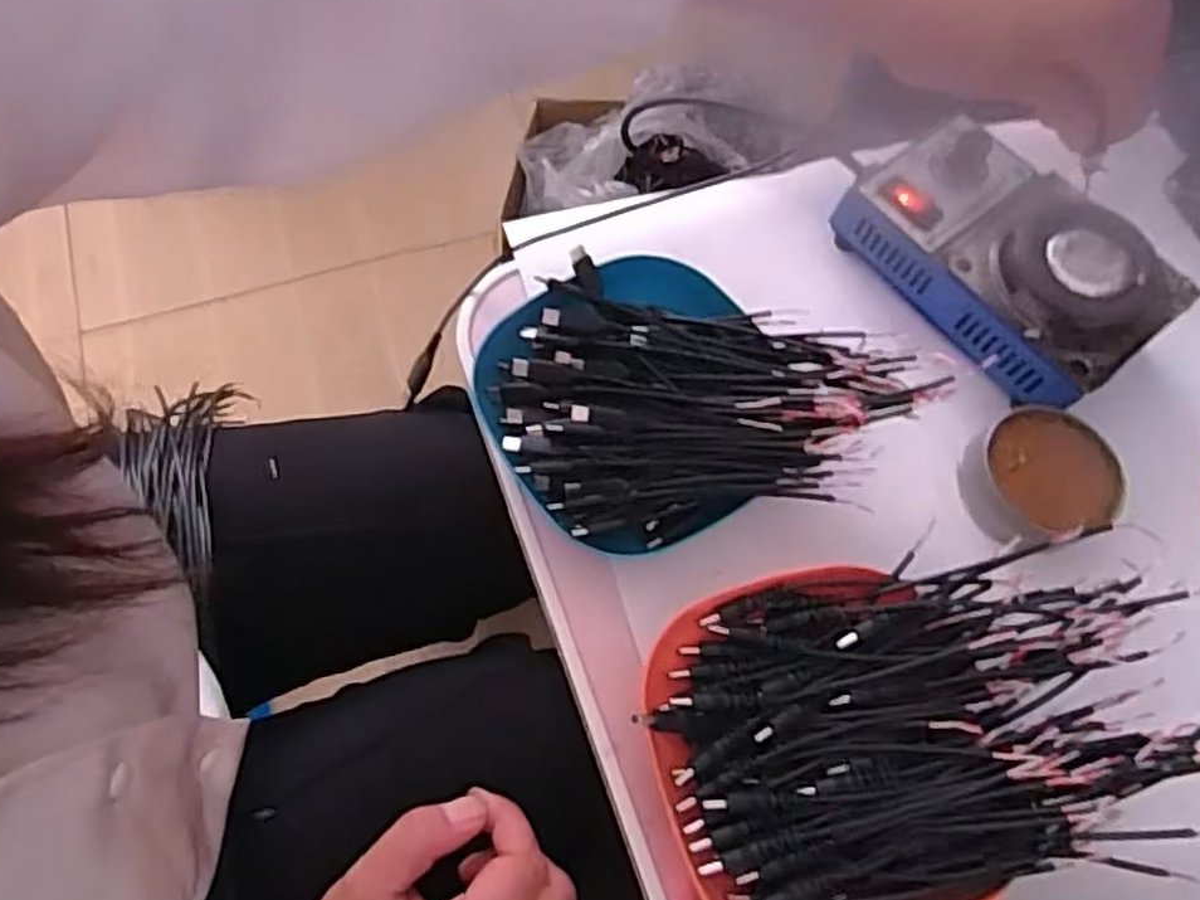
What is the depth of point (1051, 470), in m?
0.404
